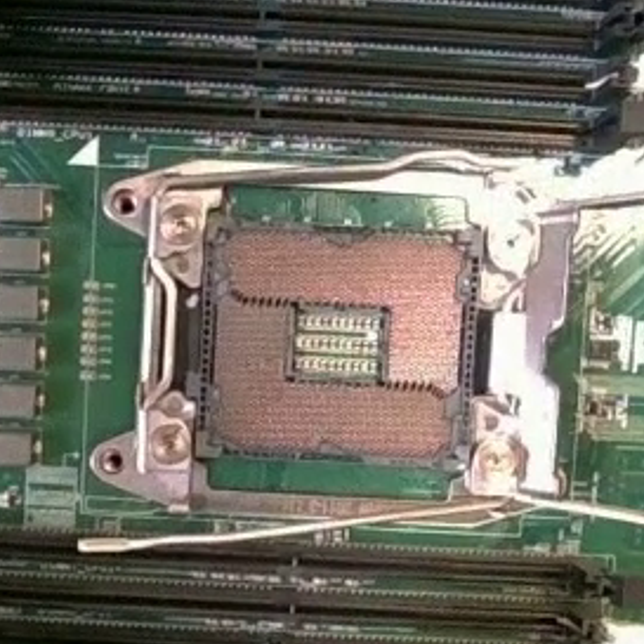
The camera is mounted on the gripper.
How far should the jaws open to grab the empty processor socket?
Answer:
about 5.6 centimeters
